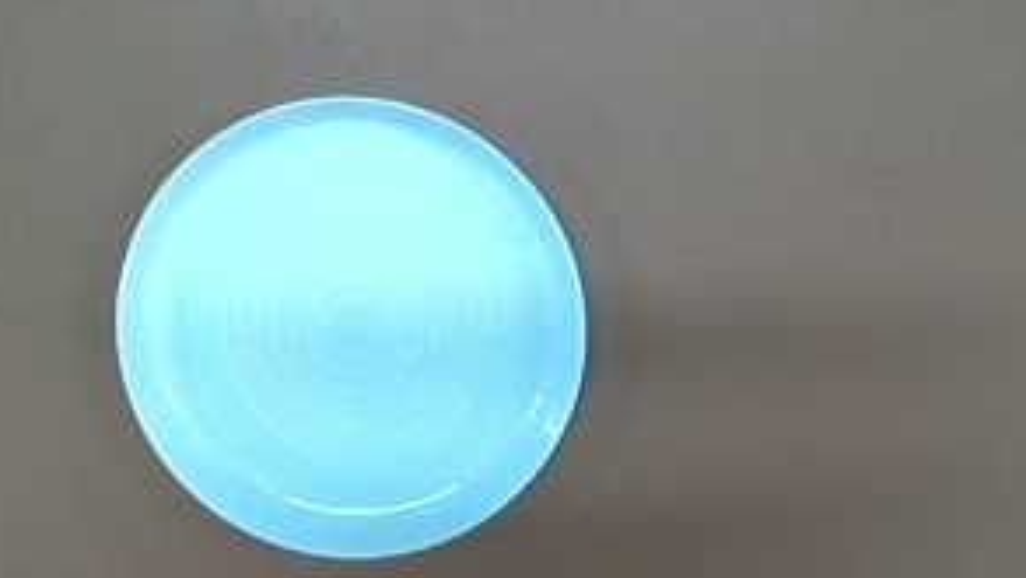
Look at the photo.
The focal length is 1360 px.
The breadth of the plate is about 19cm.
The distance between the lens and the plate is 55cm.
